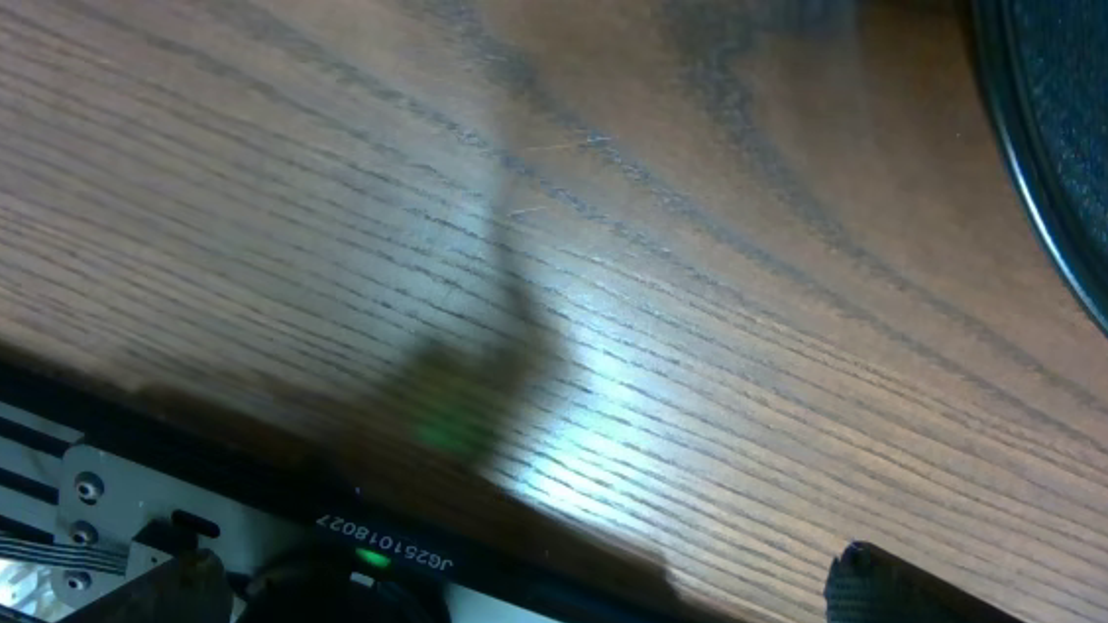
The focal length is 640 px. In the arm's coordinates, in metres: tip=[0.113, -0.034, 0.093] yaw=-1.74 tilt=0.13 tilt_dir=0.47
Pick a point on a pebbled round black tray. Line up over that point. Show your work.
Pebbled round black tray: pixel (1063, 50)
Where the gripper would land: (554, 345)
Offset right in the image ≈ 0.122 m
Offset up in the image ≈ 0.082 m
Image right, in the arm's axes = (cos(yaw), sin(yaw)) = (cos(-1.74), sin(-1.74)) = (-0.168, -0.986)
Image up, in the arm's axes = (-sin(yaw), cos(yaw)) = (0.986, -0.168)
Move = offset right * image right + offset up * image up = 0.122 * (-0.168, -0.986) + 0.082 * (0.986, -0.168) = (0.060, -0.134) m
Goal = tip + move = (0.113, -0.034) + (0.060, -0.134) = (0.173, -0.168) m
Distance to move = sqrt(0.060^2 + (-0.134)^2) = 0.147 m
Lined up to begin with (within 0.02 m)? 0.147 >= 0.02, so no
